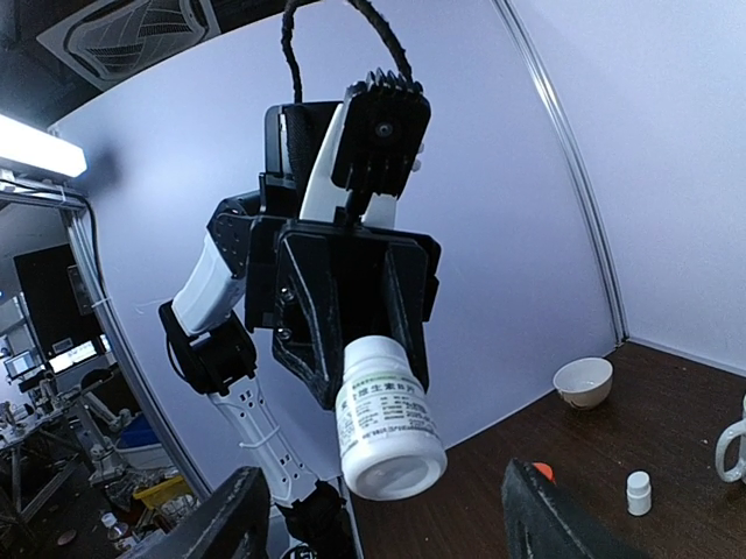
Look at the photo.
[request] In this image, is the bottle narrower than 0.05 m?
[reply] yes
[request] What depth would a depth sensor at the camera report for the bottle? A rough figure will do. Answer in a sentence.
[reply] The depth of the bottle is 0.10 m.
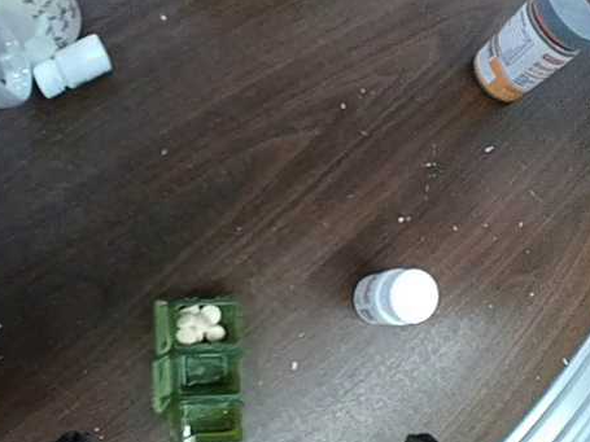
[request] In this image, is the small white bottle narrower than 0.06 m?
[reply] yes
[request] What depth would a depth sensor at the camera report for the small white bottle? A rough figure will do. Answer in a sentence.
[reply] The depth of the small white bottle is 0.22 m.
